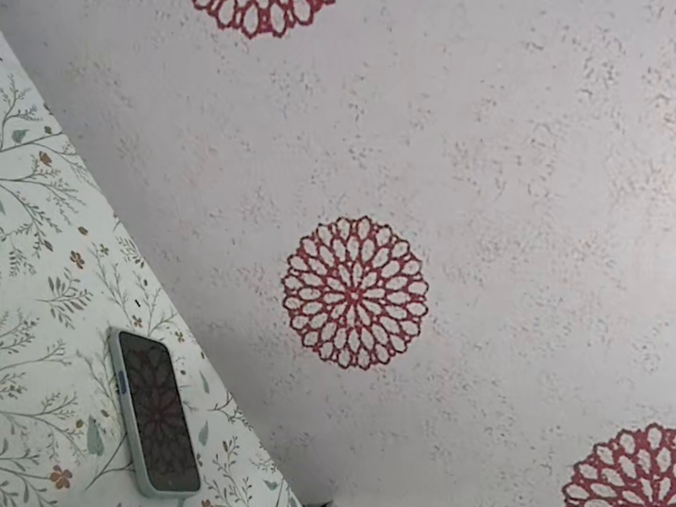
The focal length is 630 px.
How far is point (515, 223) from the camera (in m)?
0.67
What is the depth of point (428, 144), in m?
0.66
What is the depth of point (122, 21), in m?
0.68
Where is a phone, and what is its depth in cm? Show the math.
Pixel: (162, 453)
Endpoints: (133, 332), (172, 497)
Size in the image = √((172 - 133)² + (497 - 332)²) = 170 px
Actual size ≈ 14.3 cm
Distance from the camera = focal length × actual size / size in the image = 630 × 14.3 / 170 = 53.0 cm
